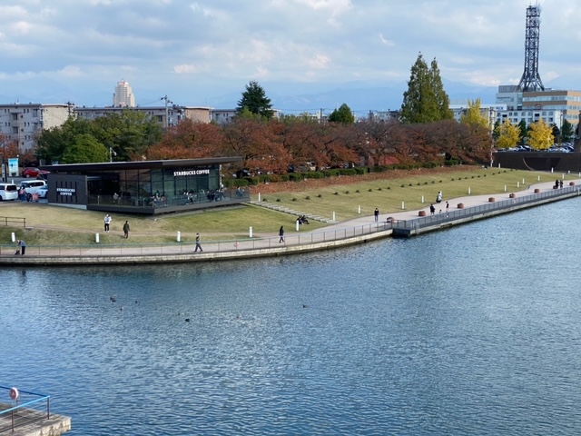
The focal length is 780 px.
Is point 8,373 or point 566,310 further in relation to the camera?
point 566,310

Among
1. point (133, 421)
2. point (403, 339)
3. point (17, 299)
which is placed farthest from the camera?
point (17, 299)

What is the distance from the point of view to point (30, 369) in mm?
33625

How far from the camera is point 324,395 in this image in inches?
1218

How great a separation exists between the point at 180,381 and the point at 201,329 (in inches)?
304

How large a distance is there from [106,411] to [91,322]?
476 inches

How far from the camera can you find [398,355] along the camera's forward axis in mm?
35812

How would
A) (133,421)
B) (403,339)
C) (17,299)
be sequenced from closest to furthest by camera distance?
(133,421) → (403,339) → (17,299)

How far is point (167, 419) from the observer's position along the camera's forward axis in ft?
93.8

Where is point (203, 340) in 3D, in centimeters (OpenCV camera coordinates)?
(-426, 599, 3806)

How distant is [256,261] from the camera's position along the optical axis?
58.0 m

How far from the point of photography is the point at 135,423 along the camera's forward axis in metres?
28.2

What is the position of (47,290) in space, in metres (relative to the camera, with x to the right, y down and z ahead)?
(-15.10, 4.49, 48.22)

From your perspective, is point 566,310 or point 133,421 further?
point 566,310

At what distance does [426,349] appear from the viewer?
36.8 meters

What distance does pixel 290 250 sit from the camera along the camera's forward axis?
61031 mm

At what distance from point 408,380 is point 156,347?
12.1 m

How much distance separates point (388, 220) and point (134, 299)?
34286 mm

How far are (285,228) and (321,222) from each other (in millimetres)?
5681

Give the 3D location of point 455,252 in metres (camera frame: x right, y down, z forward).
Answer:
(13.57, 2.80, 63.84)

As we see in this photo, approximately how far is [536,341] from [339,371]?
10.8m

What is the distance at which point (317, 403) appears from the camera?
1186 inches

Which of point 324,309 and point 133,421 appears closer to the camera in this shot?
point 133,421
